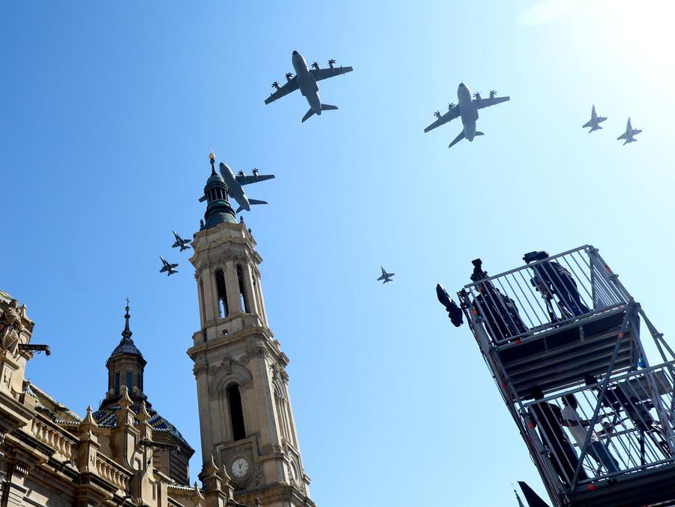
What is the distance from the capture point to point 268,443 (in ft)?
128

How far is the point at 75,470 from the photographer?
18.5 m

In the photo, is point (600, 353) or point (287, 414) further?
point (287, 414)

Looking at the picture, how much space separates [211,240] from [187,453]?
15.6 m

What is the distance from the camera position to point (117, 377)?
4977cm

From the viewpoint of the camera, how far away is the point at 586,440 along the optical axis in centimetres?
1163

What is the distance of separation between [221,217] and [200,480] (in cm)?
2174

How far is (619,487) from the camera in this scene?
11618 mm

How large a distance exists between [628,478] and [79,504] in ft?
46.9

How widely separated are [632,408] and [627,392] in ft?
1.96

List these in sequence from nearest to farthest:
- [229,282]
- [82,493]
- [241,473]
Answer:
[82,493] → [241,473] → [229,282]

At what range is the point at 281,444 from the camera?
3968 cm

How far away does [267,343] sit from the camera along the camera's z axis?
146 feet

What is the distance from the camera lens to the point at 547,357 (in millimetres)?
14211

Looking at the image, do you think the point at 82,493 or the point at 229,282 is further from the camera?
the point at 229,282

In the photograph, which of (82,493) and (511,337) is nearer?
(511,337)

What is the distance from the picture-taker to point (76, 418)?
32841mm

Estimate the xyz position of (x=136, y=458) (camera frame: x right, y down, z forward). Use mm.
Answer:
(-6676, 6823, 22387)

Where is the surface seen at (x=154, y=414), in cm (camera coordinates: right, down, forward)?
(-1264, 1108, 4635)

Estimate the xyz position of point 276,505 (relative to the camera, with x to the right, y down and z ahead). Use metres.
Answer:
(-3.32, 13.74, 36.40)

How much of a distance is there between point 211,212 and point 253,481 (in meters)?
24.0

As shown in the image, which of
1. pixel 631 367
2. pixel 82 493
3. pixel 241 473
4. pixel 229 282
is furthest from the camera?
pixel 229 282

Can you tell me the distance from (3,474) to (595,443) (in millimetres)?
13461
